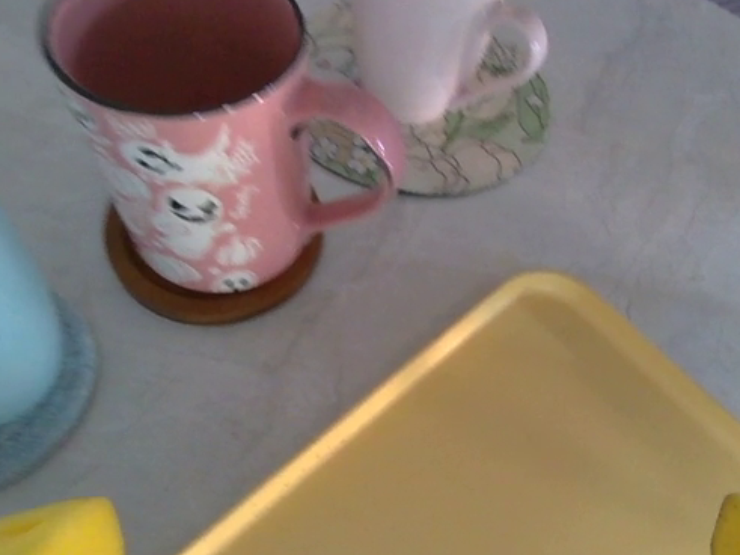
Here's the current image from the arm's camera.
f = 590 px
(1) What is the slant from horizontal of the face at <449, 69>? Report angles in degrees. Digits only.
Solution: 79
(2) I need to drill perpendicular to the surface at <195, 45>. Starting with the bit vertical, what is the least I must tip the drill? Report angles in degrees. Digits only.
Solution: 59
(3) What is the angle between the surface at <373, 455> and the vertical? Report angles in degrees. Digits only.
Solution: 90
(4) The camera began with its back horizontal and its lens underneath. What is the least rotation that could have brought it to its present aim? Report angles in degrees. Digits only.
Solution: 31
